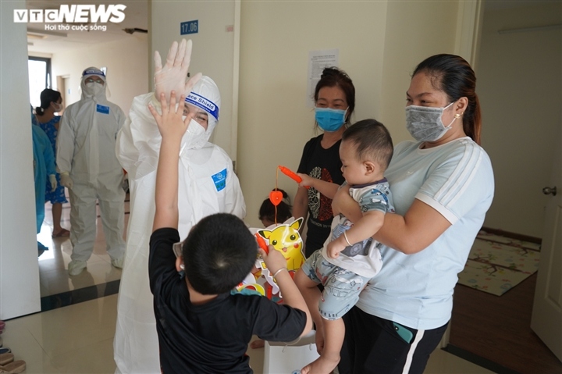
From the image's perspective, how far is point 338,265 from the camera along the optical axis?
1264mm

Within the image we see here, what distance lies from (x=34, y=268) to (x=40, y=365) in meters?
0.76

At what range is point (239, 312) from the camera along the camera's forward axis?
1022 mm

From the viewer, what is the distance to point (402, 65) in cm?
227

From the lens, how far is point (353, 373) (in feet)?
4.47

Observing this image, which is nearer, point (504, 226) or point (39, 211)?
point (39, 211)

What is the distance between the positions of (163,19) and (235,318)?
2791 millimetres

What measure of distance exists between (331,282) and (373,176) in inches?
13.8

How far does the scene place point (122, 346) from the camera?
5.43 ft

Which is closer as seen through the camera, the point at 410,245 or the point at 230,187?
the point at 410,245

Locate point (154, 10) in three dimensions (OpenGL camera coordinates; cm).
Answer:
(-97, 136, -322)

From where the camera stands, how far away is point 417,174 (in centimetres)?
122

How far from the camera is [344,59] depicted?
2268mm

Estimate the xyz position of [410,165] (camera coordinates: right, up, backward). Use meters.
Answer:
(0.40, 0.07, -1.29)

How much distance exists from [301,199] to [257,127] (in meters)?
0.81

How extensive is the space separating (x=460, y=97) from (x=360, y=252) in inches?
21.3

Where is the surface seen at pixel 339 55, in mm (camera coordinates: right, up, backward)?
(324, 724, -2289)

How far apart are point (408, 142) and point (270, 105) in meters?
1.41

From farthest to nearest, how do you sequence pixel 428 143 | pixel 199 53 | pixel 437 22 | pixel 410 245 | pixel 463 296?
pixel 463 296 → pixel 199 53 → pixel 437 22 → pixel 428 143 → pixel 410 245

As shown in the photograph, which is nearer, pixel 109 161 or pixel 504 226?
pixel 109 161

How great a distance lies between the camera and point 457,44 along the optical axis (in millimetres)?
2504

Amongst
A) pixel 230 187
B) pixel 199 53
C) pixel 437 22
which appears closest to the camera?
pixel 230 187

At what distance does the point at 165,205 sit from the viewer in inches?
46.9
